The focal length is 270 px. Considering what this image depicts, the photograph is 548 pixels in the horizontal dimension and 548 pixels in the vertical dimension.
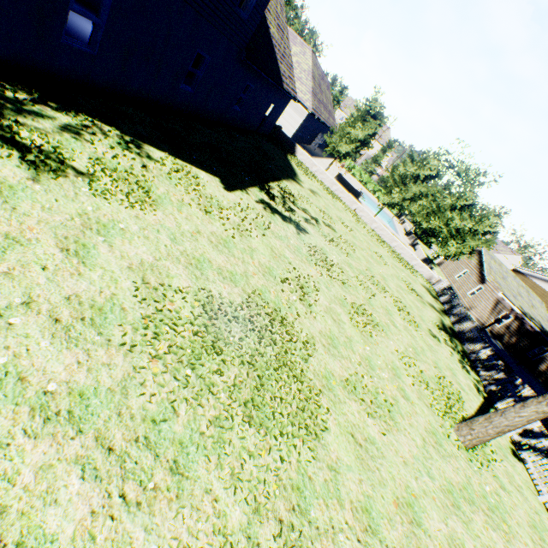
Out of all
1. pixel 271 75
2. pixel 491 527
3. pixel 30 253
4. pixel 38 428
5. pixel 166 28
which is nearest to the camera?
pixel 38 428

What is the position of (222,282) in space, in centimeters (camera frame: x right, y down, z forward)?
(-119, 19, 629)

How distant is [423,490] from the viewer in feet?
19.4

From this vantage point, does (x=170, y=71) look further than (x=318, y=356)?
Yes

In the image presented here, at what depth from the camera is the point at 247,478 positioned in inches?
149

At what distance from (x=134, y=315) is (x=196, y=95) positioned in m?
12.2

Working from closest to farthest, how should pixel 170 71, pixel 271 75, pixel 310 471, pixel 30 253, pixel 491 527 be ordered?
pixel 30 253 → pixel 310 471 → pixel 491 527 → pixel 170 71 → pixel 271 75

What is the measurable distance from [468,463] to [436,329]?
8.95 metres

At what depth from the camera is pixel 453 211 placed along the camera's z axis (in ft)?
106

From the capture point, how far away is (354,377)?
23.4 ft

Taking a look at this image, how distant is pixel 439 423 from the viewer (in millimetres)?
8391

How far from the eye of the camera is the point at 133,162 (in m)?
7.29

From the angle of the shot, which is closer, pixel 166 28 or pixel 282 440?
pixel 282 440

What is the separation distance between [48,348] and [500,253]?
90381 mm

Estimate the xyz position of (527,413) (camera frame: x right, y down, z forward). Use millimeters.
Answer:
(6973, 3858, 7551)

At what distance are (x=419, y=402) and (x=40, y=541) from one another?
9.09 meters

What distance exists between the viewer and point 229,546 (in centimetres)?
317

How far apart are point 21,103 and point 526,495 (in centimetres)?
1773

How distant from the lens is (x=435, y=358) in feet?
40.0

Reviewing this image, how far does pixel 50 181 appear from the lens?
201 inches

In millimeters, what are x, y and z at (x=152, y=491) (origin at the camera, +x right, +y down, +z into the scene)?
(-1352, 2433, 3059)

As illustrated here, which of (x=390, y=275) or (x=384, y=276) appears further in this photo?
(x=390, y=275)

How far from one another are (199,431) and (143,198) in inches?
206
